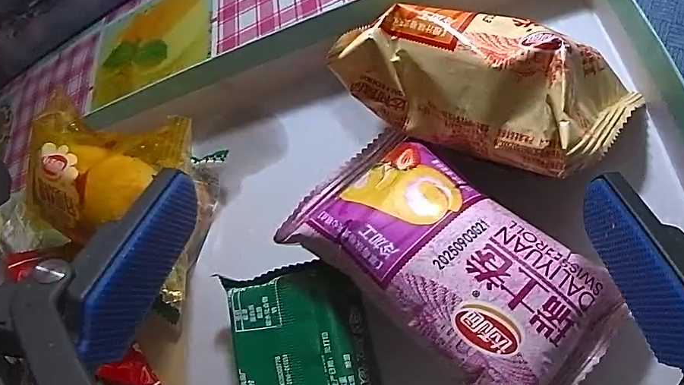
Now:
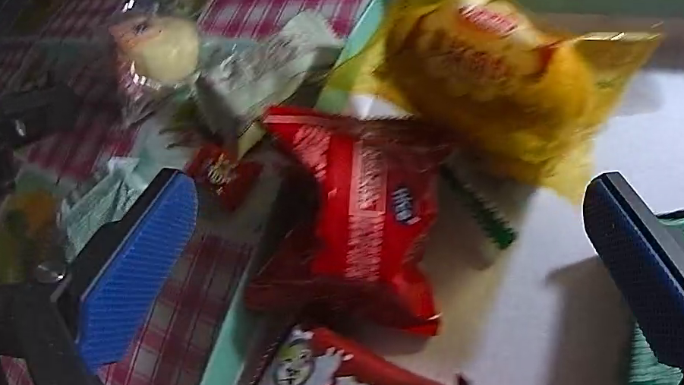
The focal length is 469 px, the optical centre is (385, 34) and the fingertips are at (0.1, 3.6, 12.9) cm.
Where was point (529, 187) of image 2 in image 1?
[191, 264]
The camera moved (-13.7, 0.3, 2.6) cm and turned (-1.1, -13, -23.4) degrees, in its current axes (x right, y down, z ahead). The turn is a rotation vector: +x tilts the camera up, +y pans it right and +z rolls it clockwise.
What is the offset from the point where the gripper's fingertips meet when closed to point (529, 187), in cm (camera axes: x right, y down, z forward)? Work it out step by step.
Match in image 1: (191, 264)
Lens distortion: too large to triangulate
Depth ≈ 17.4 cm
Right of the camera ≈ 5.7 cm
Down from the camera ≈ 6.1 cm
Offset = (right, down, depth) − fingertips = (5.7, 6.1, 17.4) − (0.1, 3.6, 12.9) = (5.6, 2.5, 4.5) cm
Between the fingers? no
